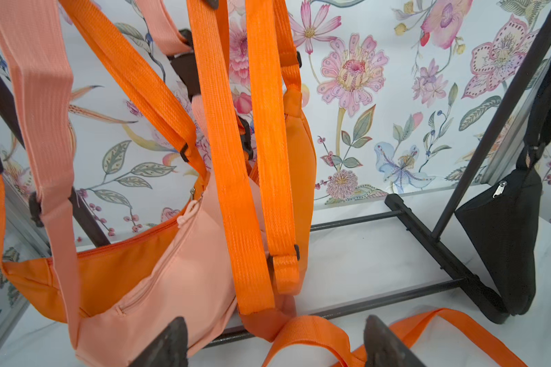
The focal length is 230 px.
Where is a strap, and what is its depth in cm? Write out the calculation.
Location: (142, 86)
Edge pixels: (127, 95), (154, 72)
Apparent size = √((154 − 127)² + (95 − 72)²) = 35 px
Actual size ≈ 3.7 cm
Distance from the camera = focal length × actual size / apparent size = 230 × 3.7 / 35 = 24.3 cm
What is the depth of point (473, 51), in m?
0.495
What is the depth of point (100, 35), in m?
0.202
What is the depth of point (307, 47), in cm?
42.9
